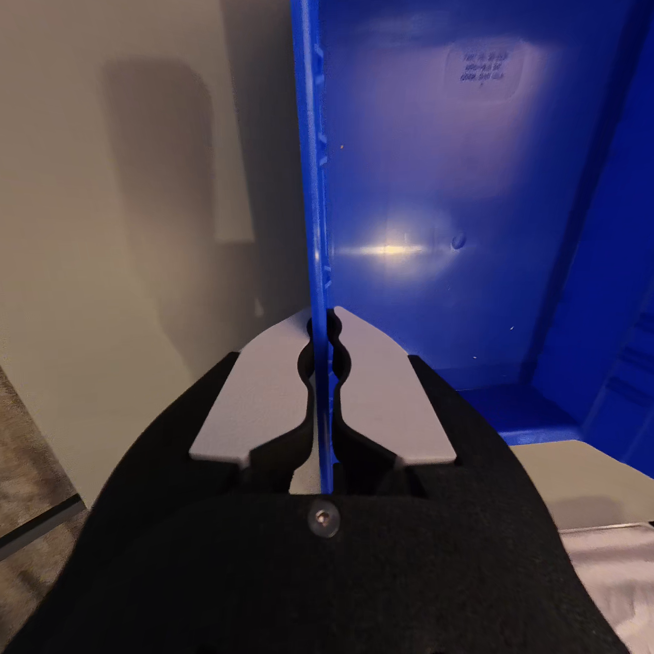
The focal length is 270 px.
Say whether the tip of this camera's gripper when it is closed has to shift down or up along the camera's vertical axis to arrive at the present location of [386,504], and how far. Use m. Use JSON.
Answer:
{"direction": "down", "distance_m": 0.041}

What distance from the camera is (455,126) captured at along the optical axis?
6.37 inches

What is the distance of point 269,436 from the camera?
6.8 centimetres

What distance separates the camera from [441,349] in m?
0.225

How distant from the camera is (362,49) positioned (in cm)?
14.3

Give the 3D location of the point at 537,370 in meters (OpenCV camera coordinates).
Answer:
(0.184, 0.038, 0.240)

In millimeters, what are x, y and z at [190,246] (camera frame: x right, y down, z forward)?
(-89, -53, 179)

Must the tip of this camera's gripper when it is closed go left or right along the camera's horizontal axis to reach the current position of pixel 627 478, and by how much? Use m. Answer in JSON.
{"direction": "right", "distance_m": 0.356}

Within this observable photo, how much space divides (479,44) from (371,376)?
0.622ft

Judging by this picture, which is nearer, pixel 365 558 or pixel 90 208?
pixel 365 558

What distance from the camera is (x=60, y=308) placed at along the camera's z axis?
189mm

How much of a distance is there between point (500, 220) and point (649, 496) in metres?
0.430

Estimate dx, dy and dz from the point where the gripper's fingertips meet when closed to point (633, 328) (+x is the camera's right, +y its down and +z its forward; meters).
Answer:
(0.195, 0.009, 0.029)

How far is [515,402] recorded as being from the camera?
0.230 metres

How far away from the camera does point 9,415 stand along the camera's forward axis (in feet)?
3.367

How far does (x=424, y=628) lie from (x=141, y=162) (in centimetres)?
21.8

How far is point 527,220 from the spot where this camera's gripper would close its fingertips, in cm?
16.0

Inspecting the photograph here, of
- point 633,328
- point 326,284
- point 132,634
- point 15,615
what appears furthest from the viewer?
point 15,615

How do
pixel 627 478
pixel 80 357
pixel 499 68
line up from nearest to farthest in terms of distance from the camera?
pixel 499 68 < pixel 80 357 < pixel 627 478

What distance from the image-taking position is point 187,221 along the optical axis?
0.173 meters

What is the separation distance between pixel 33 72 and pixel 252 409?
0.208 meters

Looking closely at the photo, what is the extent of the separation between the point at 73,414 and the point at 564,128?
40.8 centimetres

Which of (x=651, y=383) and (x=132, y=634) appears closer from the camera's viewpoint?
(x=132, y=634)

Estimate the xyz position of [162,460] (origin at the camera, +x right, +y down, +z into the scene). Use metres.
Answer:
(-0.037, 0.030, 0.062)

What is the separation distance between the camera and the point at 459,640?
3.8cm

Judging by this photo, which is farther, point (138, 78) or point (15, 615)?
point (15, 615)

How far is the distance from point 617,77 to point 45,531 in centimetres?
164.0
